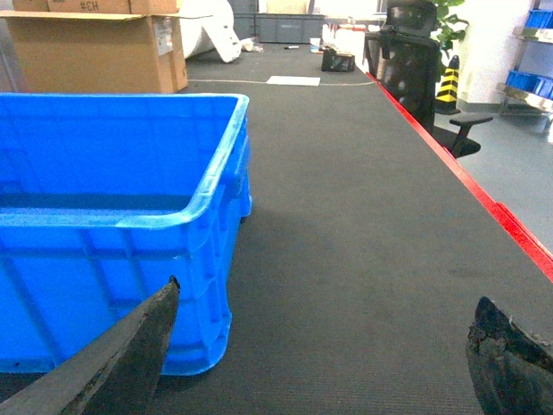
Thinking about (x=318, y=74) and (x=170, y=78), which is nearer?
(x=170, y=78)

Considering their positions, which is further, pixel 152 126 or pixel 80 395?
pixel 152 126

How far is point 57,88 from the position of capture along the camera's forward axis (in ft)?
3.758

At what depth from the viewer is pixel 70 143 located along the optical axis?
53.4 cm

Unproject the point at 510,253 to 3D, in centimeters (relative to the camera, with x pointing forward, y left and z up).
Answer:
(47.6, -31.9, -6.3)

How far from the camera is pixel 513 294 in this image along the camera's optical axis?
0.410 m

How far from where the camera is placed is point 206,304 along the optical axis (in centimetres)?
30.3

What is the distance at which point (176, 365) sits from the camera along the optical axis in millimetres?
311

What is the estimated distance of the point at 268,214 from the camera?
56.0 cm

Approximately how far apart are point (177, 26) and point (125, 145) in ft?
2.828

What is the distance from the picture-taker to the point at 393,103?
3.762ft

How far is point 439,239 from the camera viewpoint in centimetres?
50.5

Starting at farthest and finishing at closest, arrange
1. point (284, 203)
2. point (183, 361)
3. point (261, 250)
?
point (284, 203) → point (261, 250) → point (183, 361)

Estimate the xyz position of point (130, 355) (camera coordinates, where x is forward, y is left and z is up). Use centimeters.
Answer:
(7.6, 3.1, -3.2)

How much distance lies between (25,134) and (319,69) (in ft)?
4.553

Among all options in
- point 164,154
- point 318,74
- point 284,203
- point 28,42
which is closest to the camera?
point 164,154

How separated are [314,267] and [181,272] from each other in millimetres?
226

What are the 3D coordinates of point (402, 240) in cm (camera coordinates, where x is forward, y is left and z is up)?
(50.2, -17.9, -4.7)

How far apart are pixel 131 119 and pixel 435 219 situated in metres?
0.478

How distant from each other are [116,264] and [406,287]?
1.047 feet

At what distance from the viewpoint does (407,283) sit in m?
0.424

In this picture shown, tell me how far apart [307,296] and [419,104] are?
1.454 metres

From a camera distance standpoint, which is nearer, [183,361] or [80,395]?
[80,395]
